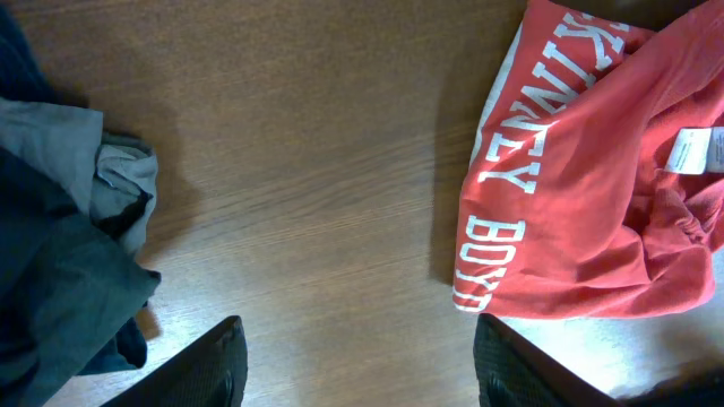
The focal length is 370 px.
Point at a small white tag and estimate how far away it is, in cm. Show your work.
Position in the image: (687, 158)
Edge pixels: (684, 173), (691, 129)
Size in the image = √((691 − 684)² + (173 − 129)²) = 45 px
Actual size ≈ 3.1 cm
Depth = focal length × actual size ÷ size in the image = 370 × 3.1 ÷ 45 = 25.5 cm
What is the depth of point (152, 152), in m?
0.250
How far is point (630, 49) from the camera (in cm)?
24.8
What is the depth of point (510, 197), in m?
0.265
